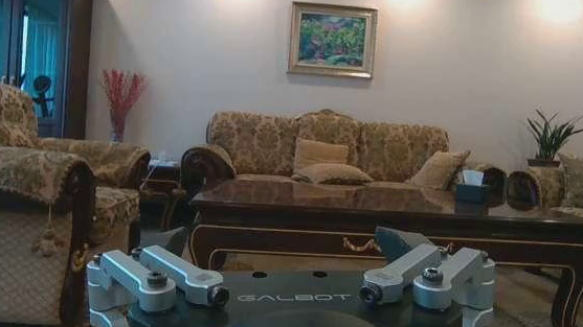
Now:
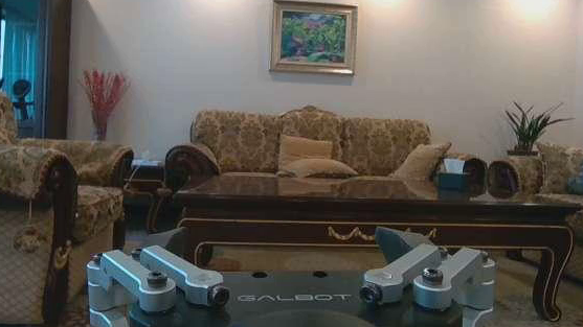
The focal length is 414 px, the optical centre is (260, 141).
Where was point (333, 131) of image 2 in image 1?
[349, 135]
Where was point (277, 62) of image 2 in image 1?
[295, 64]
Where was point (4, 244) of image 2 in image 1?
[24, 247]
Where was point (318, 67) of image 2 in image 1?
[336, 70]
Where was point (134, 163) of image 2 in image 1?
[151, 163]
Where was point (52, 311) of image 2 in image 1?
[69, 313]
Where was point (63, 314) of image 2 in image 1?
[79, 316]
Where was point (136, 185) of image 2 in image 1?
[152, 185]
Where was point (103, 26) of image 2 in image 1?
[122, 26]
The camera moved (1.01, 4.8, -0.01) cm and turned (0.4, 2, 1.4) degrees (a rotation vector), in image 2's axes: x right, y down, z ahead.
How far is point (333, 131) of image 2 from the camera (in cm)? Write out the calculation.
In image 1: (349, 135)
Lens distortion: small
Without the rotation = (349, 135) rotated by (-0.4, -2, -1.4) degrees = (334, 136)
Disparity in y = 136 - 131 = 5 px, too small to triangulate
Estimated depth: about 363.0 cm
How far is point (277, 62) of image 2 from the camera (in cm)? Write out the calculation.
In image 1: (295, 64)
Lens distortion: small
Without the rotation = (295, 64) rotated by (-0.4, -2, -1.4) degrees = (279, 67)
Disparity in y = 67 - 62 = 5 px, too small to triangulate
Estimated depth: about 388.0 cm
